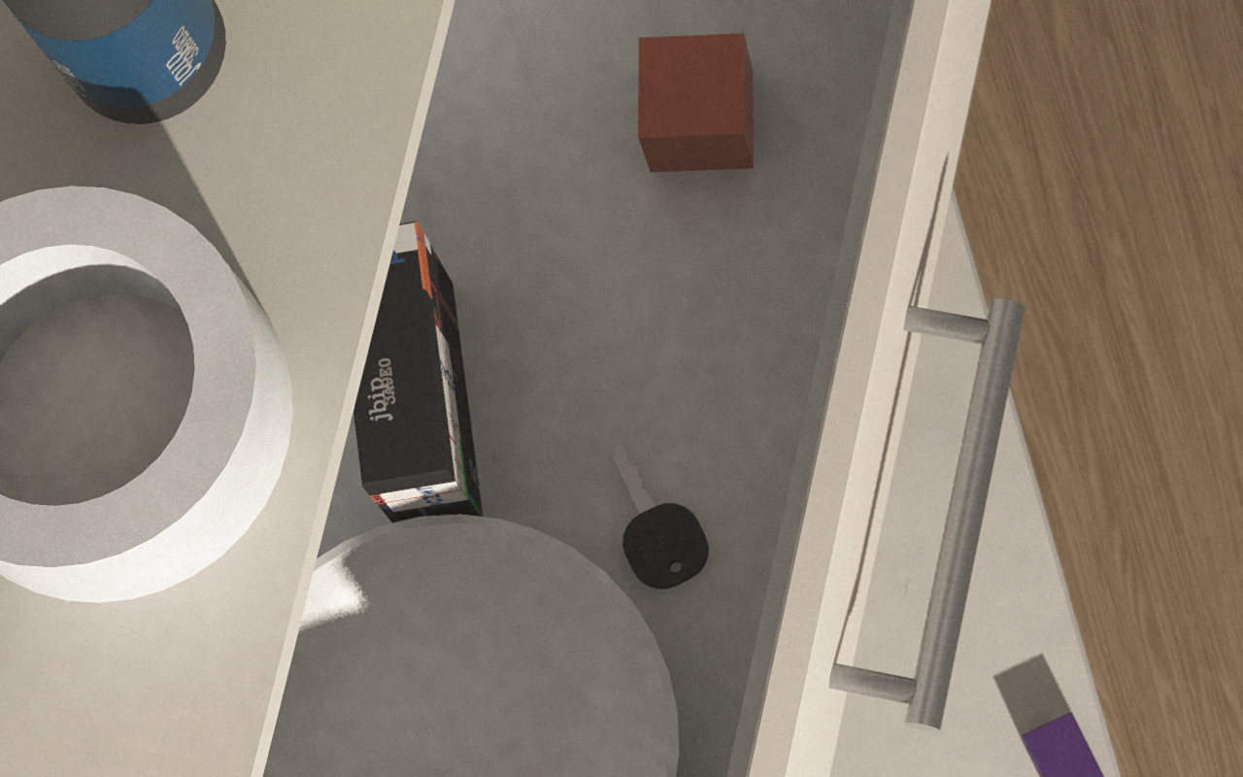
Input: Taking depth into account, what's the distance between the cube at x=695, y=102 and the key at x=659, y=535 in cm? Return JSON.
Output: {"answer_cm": 14.2}
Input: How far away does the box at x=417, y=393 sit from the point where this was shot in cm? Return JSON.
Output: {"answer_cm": 106.0}
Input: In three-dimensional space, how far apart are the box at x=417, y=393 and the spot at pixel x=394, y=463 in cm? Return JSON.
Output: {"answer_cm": 2.3}
